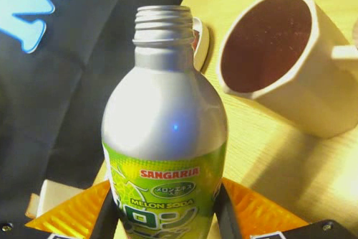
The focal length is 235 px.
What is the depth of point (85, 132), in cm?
70.7
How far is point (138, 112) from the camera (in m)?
0.09
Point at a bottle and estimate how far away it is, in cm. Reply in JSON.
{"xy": [164, 137], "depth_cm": 8.9}
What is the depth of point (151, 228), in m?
0.10
